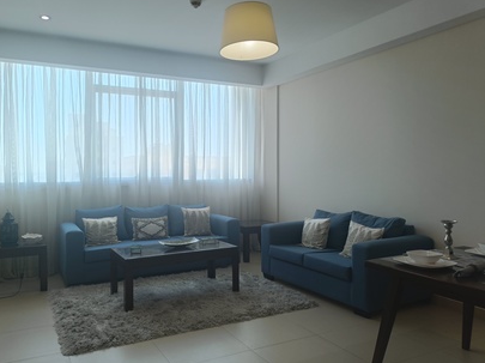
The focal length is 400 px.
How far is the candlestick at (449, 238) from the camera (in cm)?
257.9
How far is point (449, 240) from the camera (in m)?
2.525
